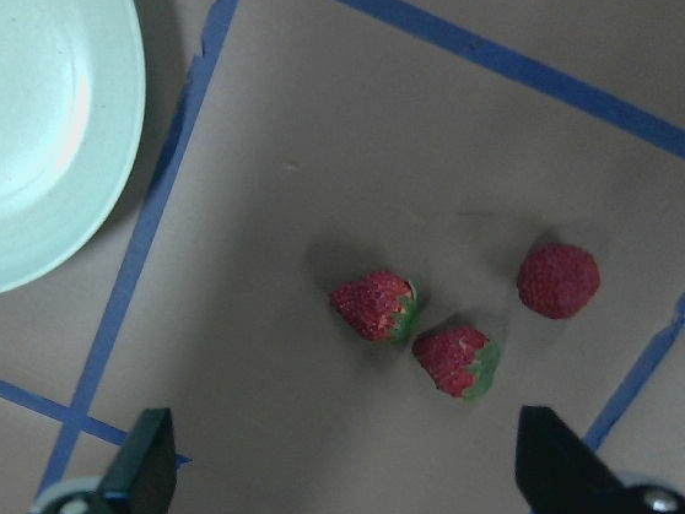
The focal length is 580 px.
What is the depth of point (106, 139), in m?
0.24
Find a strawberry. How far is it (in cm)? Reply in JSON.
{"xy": [459, 357], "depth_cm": 24.2}
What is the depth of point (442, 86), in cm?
23.4
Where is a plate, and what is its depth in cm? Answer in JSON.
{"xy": [23, 91], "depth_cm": 24.1}
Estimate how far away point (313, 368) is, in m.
0.28
